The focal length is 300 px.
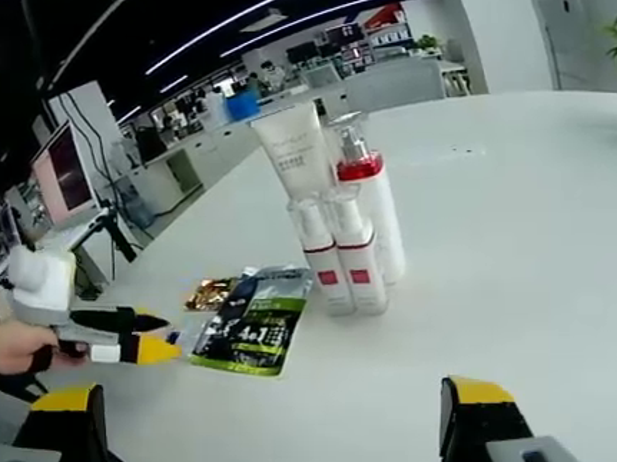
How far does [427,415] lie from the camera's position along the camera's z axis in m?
0.168

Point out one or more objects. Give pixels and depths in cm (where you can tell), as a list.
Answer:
- round white table [531,239]
- red cap [360,169]: 24.0 cm
- monitor [62,173]: 55.4 cm
- tall white tube [295,149]: 25.6 cm
- green pouch [252,323]: 30.5 cm

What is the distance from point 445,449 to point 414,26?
5779mm

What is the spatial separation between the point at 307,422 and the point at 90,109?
5.030 meters

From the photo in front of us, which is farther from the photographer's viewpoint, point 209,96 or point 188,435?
point 209,96

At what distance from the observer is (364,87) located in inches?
45.24

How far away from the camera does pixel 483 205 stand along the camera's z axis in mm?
350

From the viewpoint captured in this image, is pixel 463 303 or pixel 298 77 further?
pixel 298 77

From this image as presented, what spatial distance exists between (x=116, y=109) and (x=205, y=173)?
10.228ft

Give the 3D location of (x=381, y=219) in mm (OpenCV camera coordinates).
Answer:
(63, -10, 256)

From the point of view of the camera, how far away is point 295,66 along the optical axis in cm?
471.8

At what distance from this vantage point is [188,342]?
0.313 m

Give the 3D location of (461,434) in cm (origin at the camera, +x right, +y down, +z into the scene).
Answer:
(4.6, 5.6, 6.3)

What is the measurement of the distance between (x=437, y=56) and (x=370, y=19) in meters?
1.563

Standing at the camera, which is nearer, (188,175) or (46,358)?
(46,358)

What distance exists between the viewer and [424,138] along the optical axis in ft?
2.071

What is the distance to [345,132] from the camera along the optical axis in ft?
0.780

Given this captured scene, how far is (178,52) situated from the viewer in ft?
13.198
